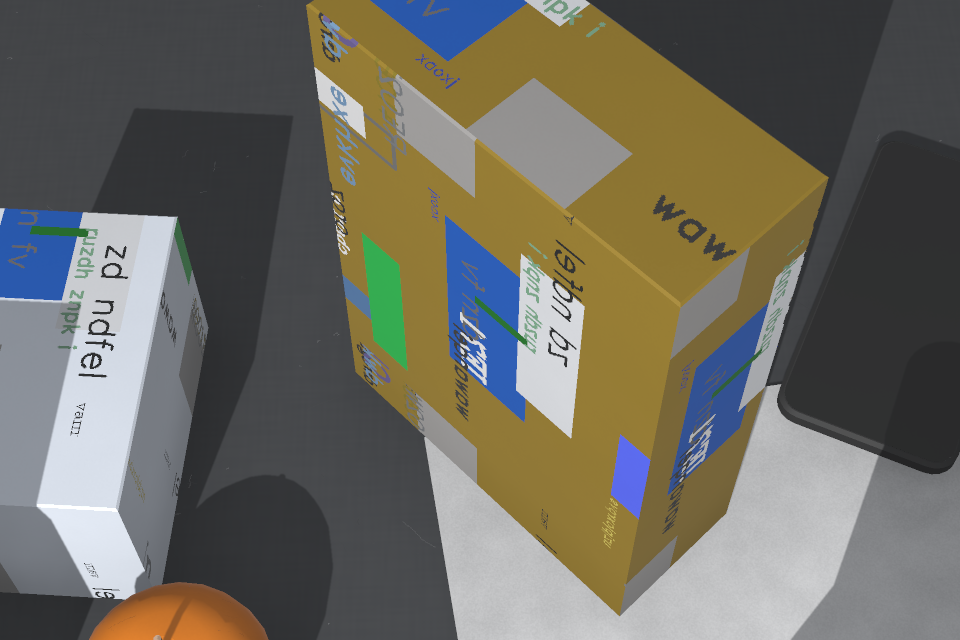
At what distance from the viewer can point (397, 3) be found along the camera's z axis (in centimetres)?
45.8

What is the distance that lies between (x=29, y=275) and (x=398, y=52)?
19.5 centimetres

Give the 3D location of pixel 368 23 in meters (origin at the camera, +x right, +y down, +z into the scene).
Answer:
(-0.032, -0.085, 0.453)

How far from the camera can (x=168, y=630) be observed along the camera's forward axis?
0.517 m

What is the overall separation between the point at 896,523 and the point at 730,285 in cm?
22.0

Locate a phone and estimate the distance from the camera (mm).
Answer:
(889,319), 641 mm

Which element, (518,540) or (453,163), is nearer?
(453,163)

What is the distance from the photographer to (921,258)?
0.657 meters

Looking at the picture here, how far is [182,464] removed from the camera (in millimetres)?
615

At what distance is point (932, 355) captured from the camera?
0.632 meters

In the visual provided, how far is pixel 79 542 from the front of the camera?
0.545 metres

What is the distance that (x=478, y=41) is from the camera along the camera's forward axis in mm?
450

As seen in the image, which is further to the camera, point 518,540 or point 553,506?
point 518,540

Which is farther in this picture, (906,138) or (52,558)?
(906,138)

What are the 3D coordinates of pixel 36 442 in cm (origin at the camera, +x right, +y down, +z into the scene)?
(-15.0, 4.1, 53.4)

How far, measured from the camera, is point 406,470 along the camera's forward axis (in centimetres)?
61.7

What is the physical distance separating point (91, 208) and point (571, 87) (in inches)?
12.26

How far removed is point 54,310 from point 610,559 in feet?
0.707
